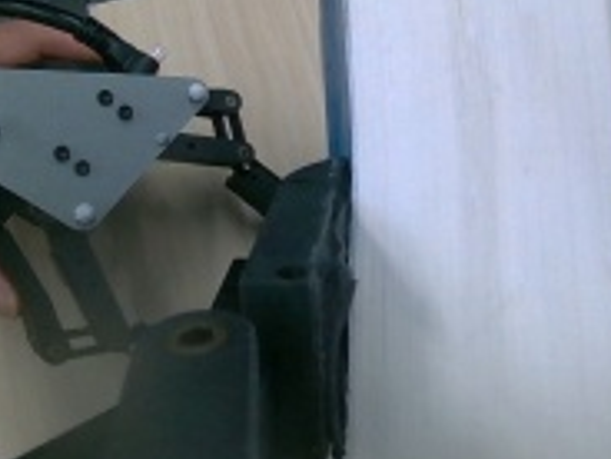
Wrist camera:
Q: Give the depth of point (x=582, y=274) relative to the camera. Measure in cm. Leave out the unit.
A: 8.0
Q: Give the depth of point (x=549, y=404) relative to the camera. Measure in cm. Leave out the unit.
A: 8.0
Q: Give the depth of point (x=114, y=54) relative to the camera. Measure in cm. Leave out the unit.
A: 28.1
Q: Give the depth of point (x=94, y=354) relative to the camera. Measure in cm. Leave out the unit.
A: 32.8
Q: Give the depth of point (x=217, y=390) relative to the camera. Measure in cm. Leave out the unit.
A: 6.4
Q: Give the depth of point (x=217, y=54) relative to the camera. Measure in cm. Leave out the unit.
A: 39.5
